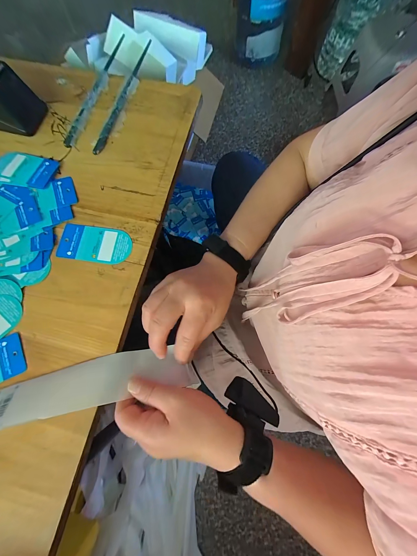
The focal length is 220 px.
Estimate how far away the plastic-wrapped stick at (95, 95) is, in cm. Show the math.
Endpoints: (124, 35), (65, 146)
Real size: about 19.7 cm
Size in pixels = sqrt((124 - 65)^2 + (146 - 35)^2) = 126 px
Depth = focal length * real size / size in pixels = 220 * 19.7 / 126 = 34.4 cm
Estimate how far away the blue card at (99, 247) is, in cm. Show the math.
Endpoints: (60, 239), (132, 249)
Real size: about 9.4 cm
Size in pixels = sqrt((132 - 60)^2 + (249 - 239)^2) = 73 px
Depth = focal length * real size / size in pixels = 220 * 9.4 / 73 = 28.3 cm
